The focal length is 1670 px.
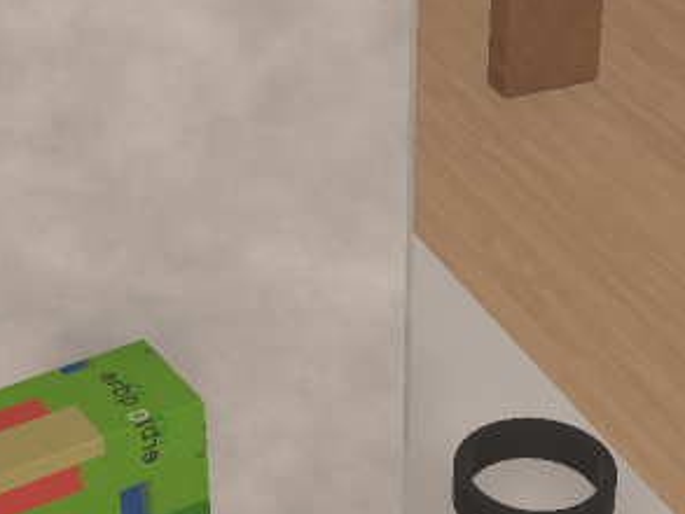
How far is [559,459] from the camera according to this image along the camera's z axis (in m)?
0.991

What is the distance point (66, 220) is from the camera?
2.558ft

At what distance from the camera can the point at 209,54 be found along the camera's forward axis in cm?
73.7

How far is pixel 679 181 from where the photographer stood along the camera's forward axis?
262.8 cm

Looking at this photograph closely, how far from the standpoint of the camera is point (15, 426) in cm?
74.6

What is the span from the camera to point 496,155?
2.704m
